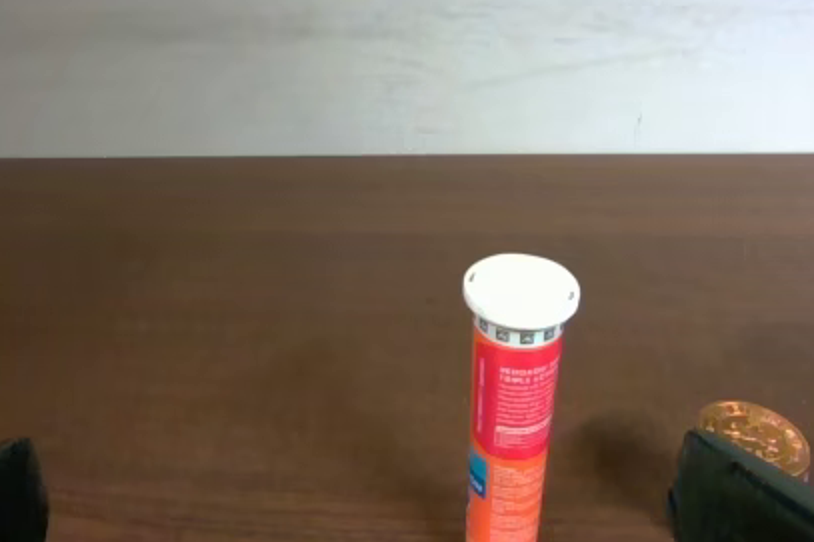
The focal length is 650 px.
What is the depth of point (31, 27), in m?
0.620
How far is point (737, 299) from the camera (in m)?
0.404
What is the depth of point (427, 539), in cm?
27.5
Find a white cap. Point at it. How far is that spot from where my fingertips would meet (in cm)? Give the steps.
Where the fingertips would meet: pixel (358, 469), depth ≈ 9.5 cm
White cap: pixel (519, 289), depth ≈ 18.8 cm
Ahead = object depth - fingertip depth = 18.8 - 9.5 = 9.3 cm
Right of the fingertips ≈ 4.5 cm
Down from the fingertips ≈ -1.9 cm
Straight-line distance = sqrt(ahead^2 + right^2 + down^2) = sqrt(9.3^2 + 4.5^2 + (-1.9)^2) = 10.5 cm
